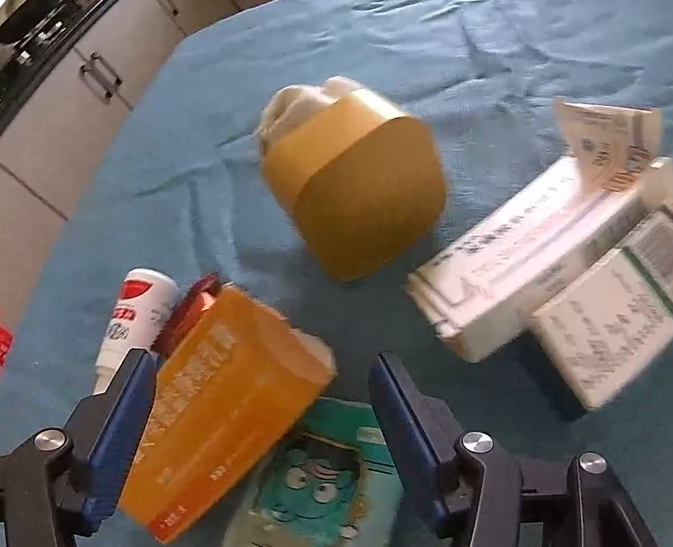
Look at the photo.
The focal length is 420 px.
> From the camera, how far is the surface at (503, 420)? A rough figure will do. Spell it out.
Fourteen centimetres.
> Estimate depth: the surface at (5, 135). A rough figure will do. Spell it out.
Sixty-nine centimetres.
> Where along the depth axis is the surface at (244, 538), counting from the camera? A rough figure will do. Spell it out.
Thirteen centimetres.
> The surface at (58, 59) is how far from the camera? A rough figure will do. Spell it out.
Seventy-nine centimetres.
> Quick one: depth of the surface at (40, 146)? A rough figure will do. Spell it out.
Seventy-eight centimetres.
